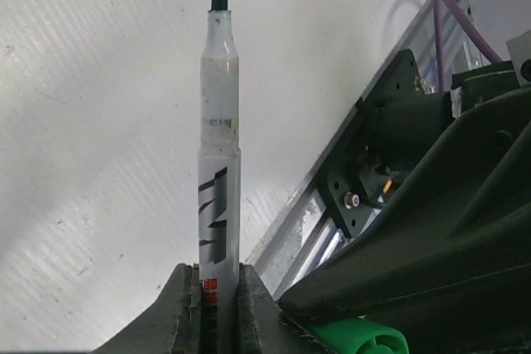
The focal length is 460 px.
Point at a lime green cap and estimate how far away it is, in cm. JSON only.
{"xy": [355, 338], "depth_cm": 8.3}
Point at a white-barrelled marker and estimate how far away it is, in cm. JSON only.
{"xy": [219, 62], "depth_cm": 9.5}
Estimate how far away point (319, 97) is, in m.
0.34
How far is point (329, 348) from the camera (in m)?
0.08
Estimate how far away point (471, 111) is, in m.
0.12
